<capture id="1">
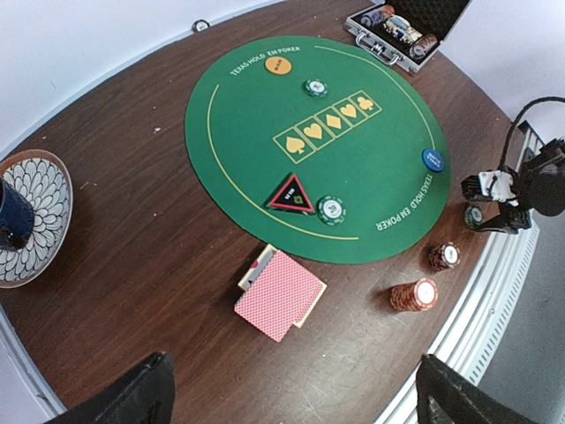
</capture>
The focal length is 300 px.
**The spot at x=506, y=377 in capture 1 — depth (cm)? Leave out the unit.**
38.2

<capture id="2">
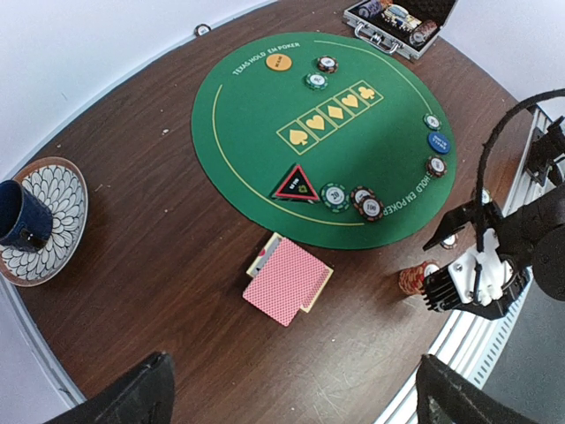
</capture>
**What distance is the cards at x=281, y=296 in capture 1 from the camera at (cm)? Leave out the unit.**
33.4

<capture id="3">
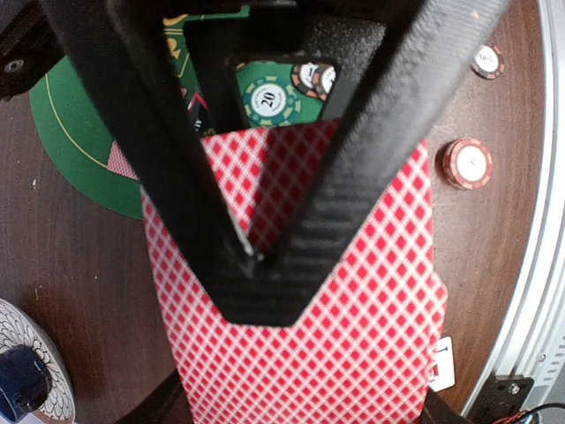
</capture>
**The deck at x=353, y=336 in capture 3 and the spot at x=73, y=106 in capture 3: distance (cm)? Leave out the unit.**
33.4

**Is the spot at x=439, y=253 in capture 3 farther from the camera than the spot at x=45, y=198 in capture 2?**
No

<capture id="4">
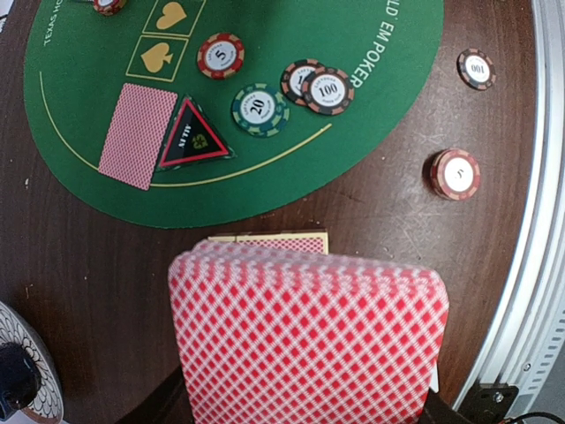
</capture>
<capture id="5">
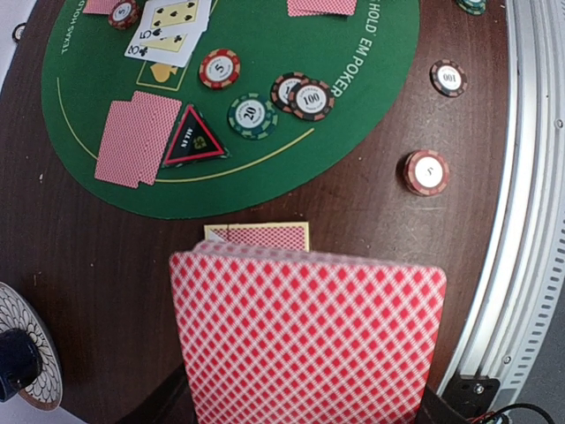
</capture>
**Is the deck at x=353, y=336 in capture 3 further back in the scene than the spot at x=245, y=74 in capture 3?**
No

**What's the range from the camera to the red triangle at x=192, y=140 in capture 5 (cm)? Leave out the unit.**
25.4

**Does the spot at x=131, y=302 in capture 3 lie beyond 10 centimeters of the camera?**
Yes

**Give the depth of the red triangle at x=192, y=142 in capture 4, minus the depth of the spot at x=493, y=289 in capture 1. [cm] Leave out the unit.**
-21.6

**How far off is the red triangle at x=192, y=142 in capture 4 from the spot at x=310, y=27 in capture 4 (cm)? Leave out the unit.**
13.8

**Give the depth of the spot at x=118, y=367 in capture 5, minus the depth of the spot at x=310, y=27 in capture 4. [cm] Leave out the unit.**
8.1

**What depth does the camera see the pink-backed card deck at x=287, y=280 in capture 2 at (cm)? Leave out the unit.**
34.7

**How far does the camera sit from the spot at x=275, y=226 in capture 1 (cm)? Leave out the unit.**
39.7

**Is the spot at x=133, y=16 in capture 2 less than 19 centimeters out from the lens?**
No

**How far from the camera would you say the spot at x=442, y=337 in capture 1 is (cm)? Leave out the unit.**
39.0

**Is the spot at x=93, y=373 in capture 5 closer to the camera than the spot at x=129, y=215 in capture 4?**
No

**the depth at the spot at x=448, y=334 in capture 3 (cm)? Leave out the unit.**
23.4

